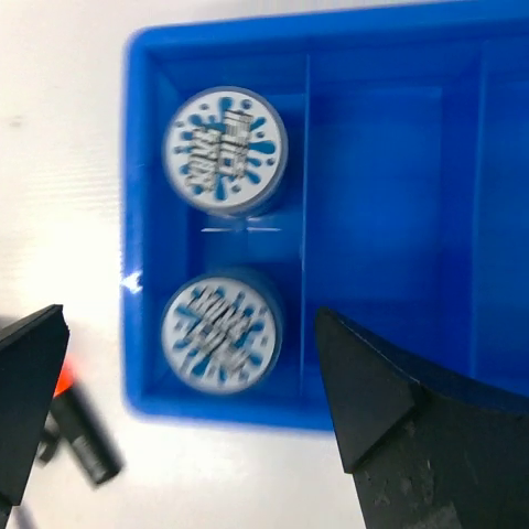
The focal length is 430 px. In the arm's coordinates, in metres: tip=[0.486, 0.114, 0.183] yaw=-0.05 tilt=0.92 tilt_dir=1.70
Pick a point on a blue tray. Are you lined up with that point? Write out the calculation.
Blue tray: at (395, 220)
Spot straight below the gripper: (229, 303)
Gap right in the picture ≈ 0.092 m
Gap up in the picture ≈ 0.048 m
Picture right, in the arm's axes = (cos(yaw), sin(yaw)) = (cos(-0.05), sin(-0.05)) = (0.999, -0.050)
Picture up, in the arm's axes = (-sin(yaw), cos(yaw)) = (0.050, 0.999)
Move = gap right × picture right + gap up × picture up = 0.092 × (0.999, -0.050) + 0.048 × (0.050, 0.999) = (0.094, 0.043) m
Target = tip + move = (0.486, 0.114) + (0.094, 0.043) = (0.580, 0.157) m
Length of the move = √(0.094² + 0.043²) = 0.103 m
Lined up (within 0.02 m)? 0.103 ≥ 0.02, so no
